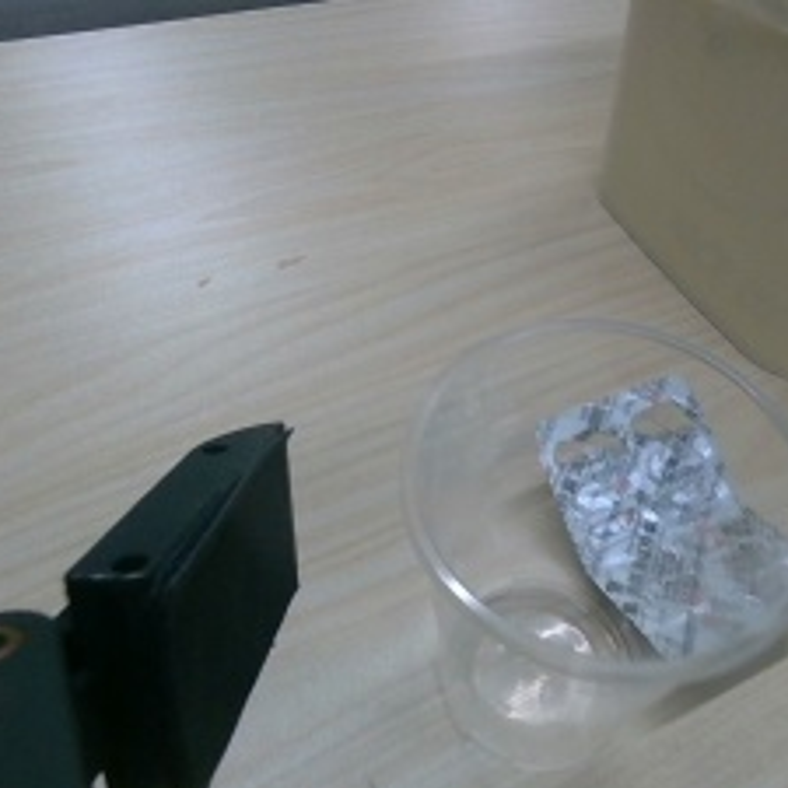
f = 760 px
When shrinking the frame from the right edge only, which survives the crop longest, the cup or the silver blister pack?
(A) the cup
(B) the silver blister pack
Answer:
(A)
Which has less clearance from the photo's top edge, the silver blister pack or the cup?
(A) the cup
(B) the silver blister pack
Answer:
(B)
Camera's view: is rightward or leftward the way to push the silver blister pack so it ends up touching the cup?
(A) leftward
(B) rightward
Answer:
(A)
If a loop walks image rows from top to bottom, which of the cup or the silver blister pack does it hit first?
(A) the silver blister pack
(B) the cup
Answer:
(A)
